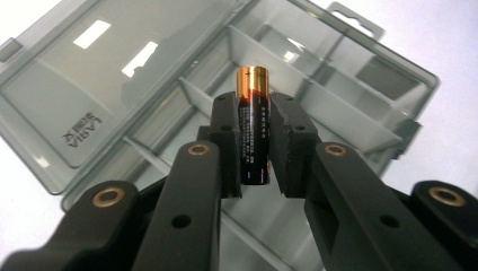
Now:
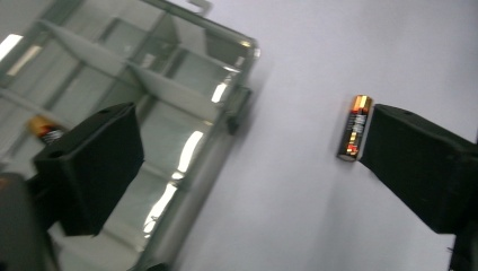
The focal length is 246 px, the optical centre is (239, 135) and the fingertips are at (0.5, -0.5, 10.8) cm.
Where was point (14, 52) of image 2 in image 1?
[199, 49]
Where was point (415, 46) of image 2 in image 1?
out of view
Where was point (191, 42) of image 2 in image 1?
[344, 62]
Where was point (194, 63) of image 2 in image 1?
[340, 83]
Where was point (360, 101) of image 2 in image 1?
out of view
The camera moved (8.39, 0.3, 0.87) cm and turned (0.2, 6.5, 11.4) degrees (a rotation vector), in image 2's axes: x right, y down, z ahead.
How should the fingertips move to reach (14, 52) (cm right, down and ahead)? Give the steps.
Match in image 1: (199, 49)
Lens distortion: small
Without the rotation = (199, 49) rotated by (-0.2, -6.5, -11.4) degrees = (153, 60)
Parallax in x = 153 − 14 = 139 px
Pixels from centre = 153 − 239 = -86 px
Depth = (focal length × move right − pixels from centre × move ahead) ÷ parallax = (246 × 8.39 − (-86) × 0.87) ÷ 139 = (2063.94 − (-74.82)) ÷ 139 = 2138.76 ÷ 139 = 15.4 cm
Right of the camera = (x − centre x) × depth ÷ focal length = (14 − 239) × 15.4 ÷ 246 = -14.1 cm
Down from the camera = (y − centre y) × depth ÷ focal length = (52 − 135) × 15.4 ÷ 246 = -5.2 cm
Offset = (right, down, depth) − fingertips = (-14.1, -5.2, 15.4) − (0.5, -0.5, 10.8) = (-14.6, -4.7, 4.6) cm
Would closing now pinch that exact spot? no
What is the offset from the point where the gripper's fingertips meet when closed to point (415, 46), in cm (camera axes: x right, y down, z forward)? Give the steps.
Match in image 1: out of view, so can't triangulate
Depth ≈ 21.1 cm
Right of the camera ≈ 15.3 cm
Down from the camera ≈ -7.7 cm
Offset = (right, down, depth) − fingertips = (15.3, -7.7, 21.1) − (0.5, -0.5, 10.8) = (14.8, -7.2, 10.3) cm
Would closing now pinch that exact spot? no
